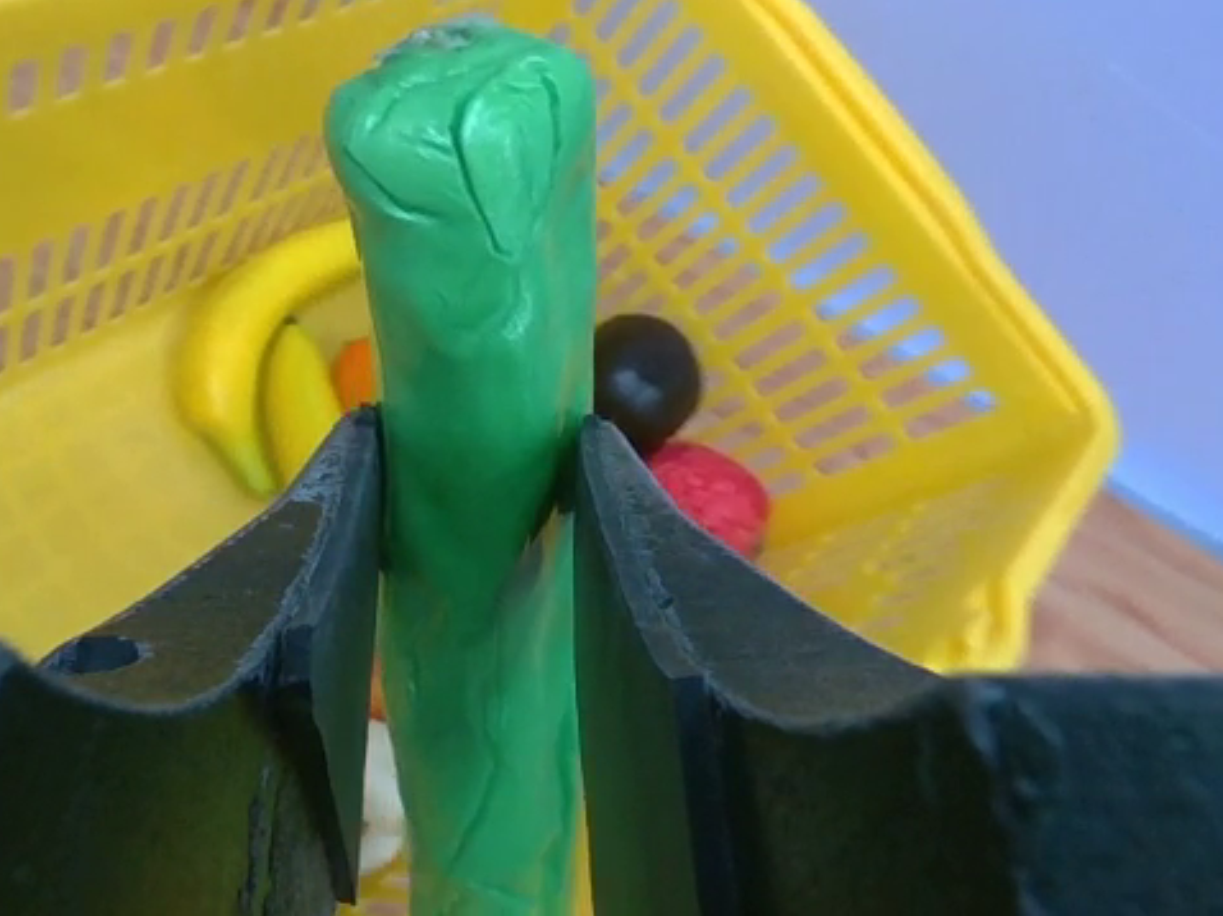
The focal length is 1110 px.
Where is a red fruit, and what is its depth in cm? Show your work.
Position in the image: (702, 477)
Edges: (660, 448), (763, 528)
Span in the image = √((763 − 660)² + (528 − 448)²) = 130 px
True span ≈ 5.8 cm
Distance from the camera = focal length × true span / span in the image = 1110 × 5.8 / 130 = 49.5 cm
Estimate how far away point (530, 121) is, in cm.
12.0
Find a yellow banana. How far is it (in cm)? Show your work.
Position in the image: (244, 305)
Edges: (214, 445), (296, 233)
Span in the image = √((296 − 214)² + (445 − 233)²) = 227 px
True span ≈ 10.9 cm
Distance from the camera = focal length × true span / span in the image = 1110 × 10.9 / 227 = 53.3 cm
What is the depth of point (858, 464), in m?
0.488
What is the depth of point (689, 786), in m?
0.061
